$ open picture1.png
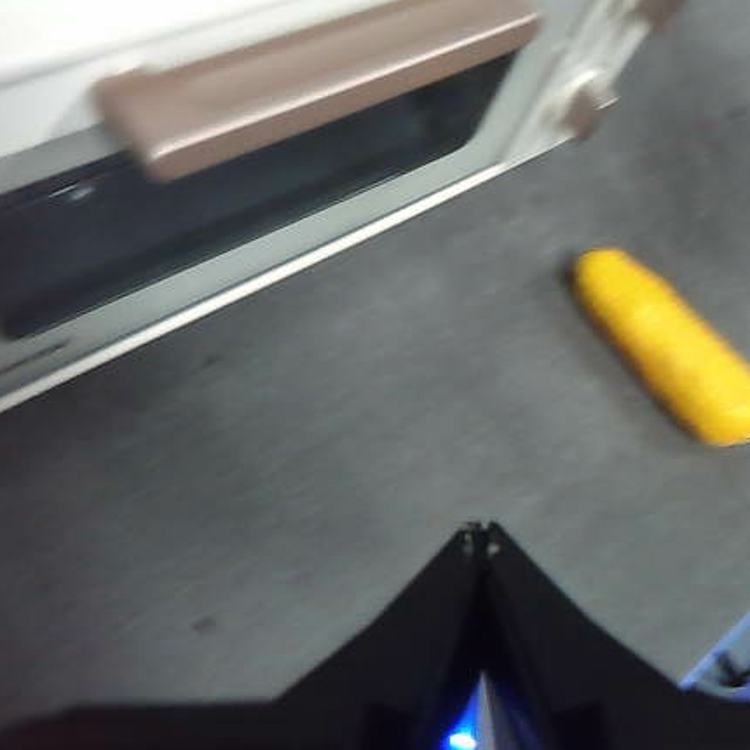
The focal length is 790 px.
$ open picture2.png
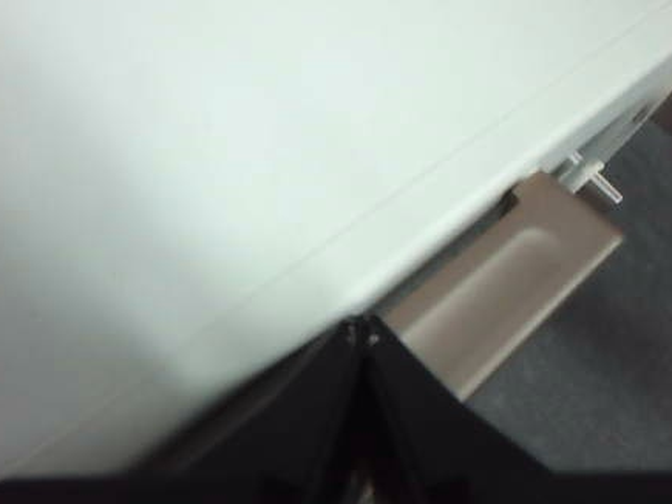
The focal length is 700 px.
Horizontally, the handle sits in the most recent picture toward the right.
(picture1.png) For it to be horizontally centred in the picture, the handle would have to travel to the right.
